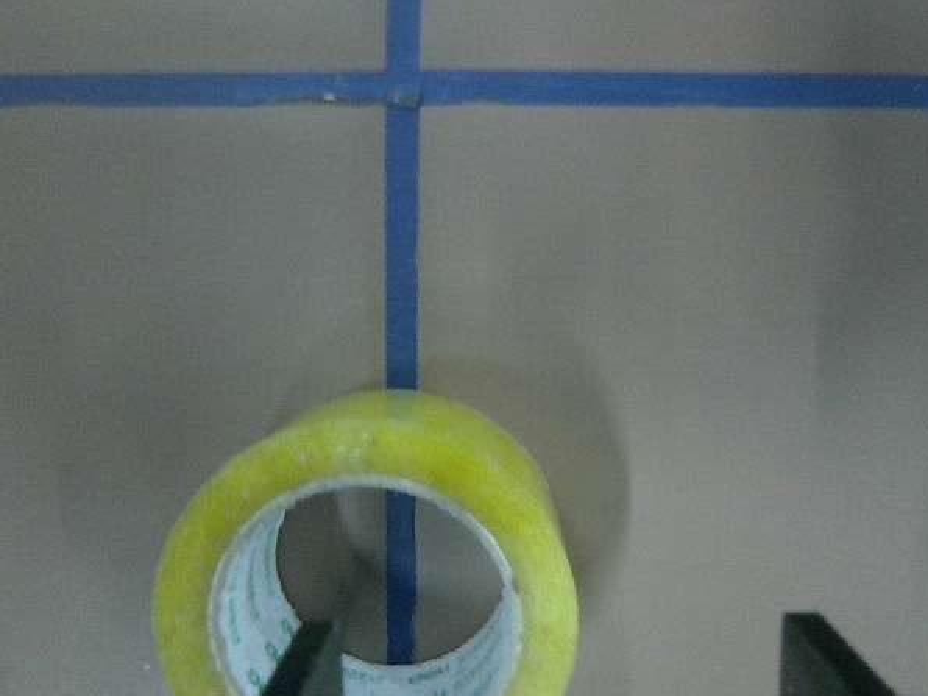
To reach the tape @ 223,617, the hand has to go left.
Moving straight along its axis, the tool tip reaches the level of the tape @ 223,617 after 3.0 centimetres.
